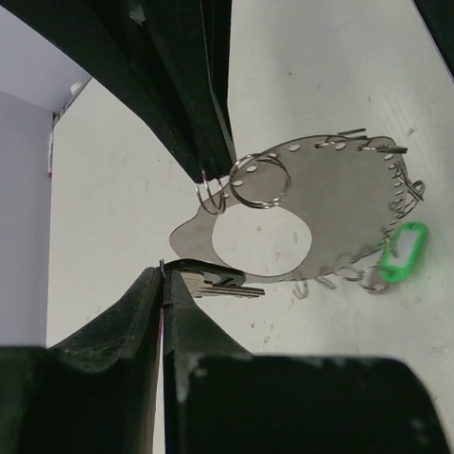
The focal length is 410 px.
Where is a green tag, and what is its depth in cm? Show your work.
Pixel: (409, 235)
Edge pixels: (389, 281), (415, 223)
Apparent span = √((415 - 389)² + (281 - 223)²) = 64 px
Physical span ≈ 4.4 cm
Depth = focal length × physical span / apparent span = 410 × 4.4 / 64 = 28.2 cm
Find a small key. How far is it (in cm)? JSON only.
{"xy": [200, 288], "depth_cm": 16.5}
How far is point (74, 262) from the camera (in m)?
0.717
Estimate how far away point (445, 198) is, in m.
0.281
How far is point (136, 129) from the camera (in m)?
0.640
